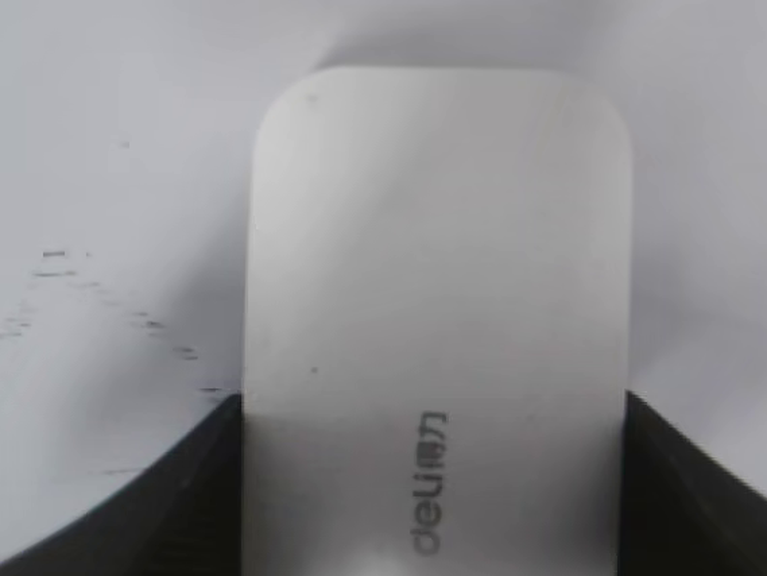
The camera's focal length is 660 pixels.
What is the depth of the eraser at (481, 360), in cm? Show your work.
True size ≈ 6.0 cm
Edge pixels: (244, 354), (625, 365)
Size in the image = √((625 - 244)² + (365 - 354)²) = 381 px
Depth = focal length · true size / size in the image = 660 · 6.0 / 381 = 10.4 cm
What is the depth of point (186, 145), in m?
0.14
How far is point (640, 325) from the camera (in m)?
0.16
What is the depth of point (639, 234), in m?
0.15
